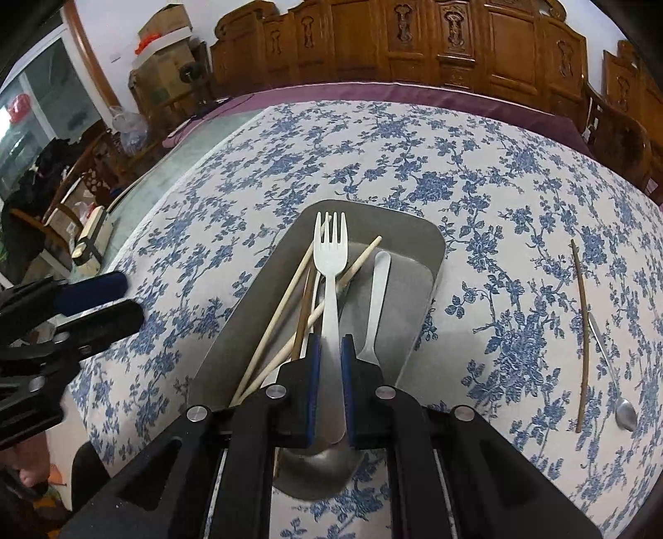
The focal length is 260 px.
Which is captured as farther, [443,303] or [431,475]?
[443,303]

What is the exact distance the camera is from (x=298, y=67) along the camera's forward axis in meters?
0.99

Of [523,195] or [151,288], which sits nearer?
[523,195]

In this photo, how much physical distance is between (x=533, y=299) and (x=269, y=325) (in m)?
0.24

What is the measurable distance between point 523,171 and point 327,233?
0.31 meters

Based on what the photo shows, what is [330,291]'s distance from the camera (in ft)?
0.51

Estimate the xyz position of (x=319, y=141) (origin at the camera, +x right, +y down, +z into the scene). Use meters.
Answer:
(-0.017, -0.233, 0.386)

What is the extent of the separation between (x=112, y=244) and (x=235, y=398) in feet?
1.65

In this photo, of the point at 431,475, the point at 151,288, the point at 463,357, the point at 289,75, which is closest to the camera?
the point at 431,475

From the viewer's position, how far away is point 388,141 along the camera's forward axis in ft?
1.14

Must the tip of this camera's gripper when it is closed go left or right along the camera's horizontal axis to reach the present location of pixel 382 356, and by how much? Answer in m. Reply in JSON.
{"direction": "right", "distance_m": 0.039}

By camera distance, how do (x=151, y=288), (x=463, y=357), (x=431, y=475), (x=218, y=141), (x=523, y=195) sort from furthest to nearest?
(x=218, y=141), (x=151, y=288), (x=523, y=195), (x=463, y=357), (x=431, y=475)

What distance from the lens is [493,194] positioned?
251mm

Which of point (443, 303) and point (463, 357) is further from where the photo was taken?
point (443, 303)

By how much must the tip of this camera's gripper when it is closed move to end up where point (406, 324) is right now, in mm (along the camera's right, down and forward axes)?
(60, -1, 67)

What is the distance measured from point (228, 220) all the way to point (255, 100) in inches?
46.34

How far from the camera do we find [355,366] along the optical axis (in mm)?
97

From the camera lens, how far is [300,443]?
0.211 ft

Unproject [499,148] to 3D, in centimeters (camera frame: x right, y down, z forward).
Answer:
(26.8, -20.7, 29.9)

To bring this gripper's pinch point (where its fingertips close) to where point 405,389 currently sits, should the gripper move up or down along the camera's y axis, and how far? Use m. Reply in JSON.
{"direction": "down", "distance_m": 0.044}

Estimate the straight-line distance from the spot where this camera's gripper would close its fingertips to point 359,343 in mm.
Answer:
71

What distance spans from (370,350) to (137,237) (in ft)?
1.47

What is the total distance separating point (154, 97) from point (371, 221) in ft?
6.32

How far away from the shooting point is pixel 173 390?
20.6cm

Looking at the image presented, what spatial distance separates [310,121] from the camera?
0.45 m

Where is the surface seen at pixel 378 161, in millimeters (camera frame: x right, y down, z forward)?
(67, -163, 322)

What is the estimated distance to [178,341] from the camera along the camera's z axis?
0.773 ft
